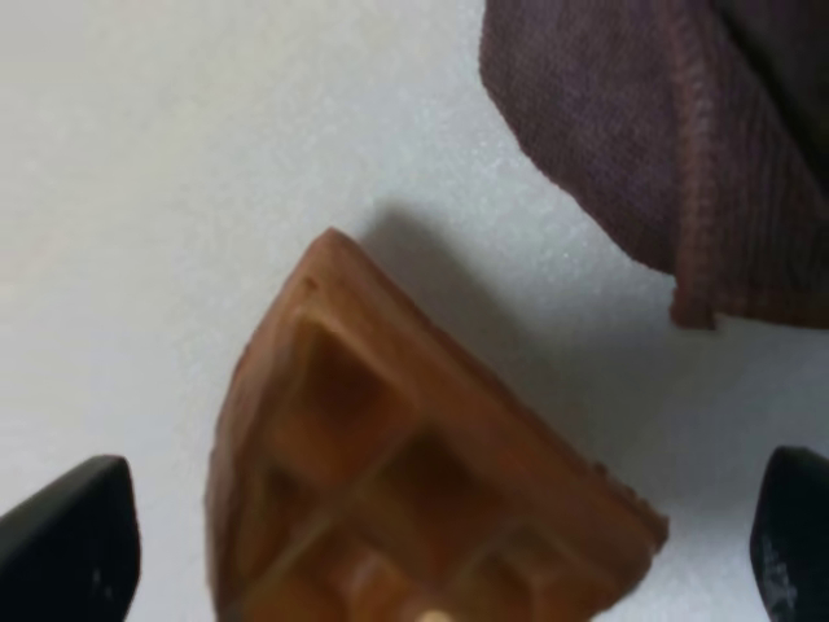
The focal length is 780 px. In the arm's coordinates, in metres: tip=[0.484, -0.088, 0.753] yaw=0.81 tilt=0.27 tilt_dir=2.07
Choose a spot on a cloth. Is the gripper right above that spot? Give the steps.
Cloth: pixel (685, 118)
Going straight down, the gripper lands at: (443, 507)
Gap right in the picture ~ 0.031 m
Gap up in the picture ~ 0.059 m
Picture right, in the arm's axes = (cos(yaw), sin(yaw)) = (cos(0.81), sin(0.81)) = (0.689, 0.724)
Picture up, in the arm's axes = (-sin(yaw), cos(yaw)) = (-0.724, 0.689)
Move = gap right * picture right + gap up * picture up = 0.031 * (0.689, 0.724) + 0.059 * (-0.724, 0.689) = (-0.021, 0.063) m
Goal = tip + move = (0.484, -0.088) + (-0.021, 0.063) = (0.463, -0.025) m
Distance to move = sqrt((-0.021)**2 + 0.063**2) = 0.066 m
Lined up (within 0.02 m)? 0.066 >= 0.02, so no
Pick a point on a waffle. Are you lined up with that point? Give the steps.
Waffle: pixel (389, 478)
Going straight down, the gripper lands at: (443, 507)
Gap right in the picture ~ -0.009 m
Gap up in the picture ~ 0.007 m
Picture right, in the arm's axes = (cos(yaw), sin(yaw)) = (cos(0.81), sin(0.81)) = (0.689, 0.724)
Picture up, in the arm's axes = (-sin(yaw), cos(yaw)) = (-0.724, 0.689)
Move = gap right * picture right + gap up * picture up = -0.009 * (0.689, 0.724) + 0.007 * (-0.724, 0.689) = (-0.011, -0.002) m
Goal = tip + move = (0.484, -0.088) + (-0.011, -0.002) = (0.473, -0.090) m
Distance to move = sqrt((-0.011)**2 + (-0.002)**2) = 0.011 m
Lined up (within 0.02 m)? 0.011 < 0.02, so yes
